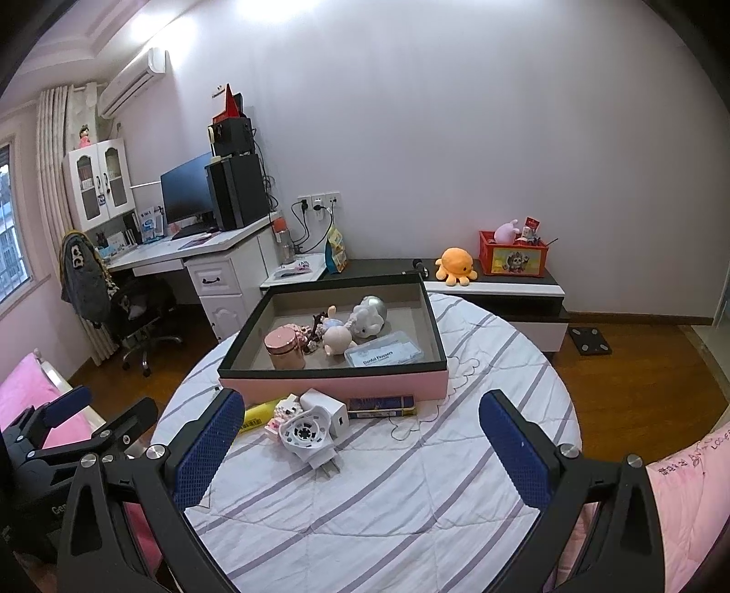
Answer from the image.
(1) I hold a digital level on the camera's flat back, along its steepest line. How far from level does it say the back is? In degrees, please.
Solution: 62°
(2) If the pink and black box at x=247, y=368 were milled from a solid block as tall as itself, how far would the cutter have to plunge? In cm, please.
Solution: 5.1 cm
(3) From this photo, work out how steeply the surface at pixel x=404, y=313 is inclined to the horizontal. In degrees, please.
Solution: 3°
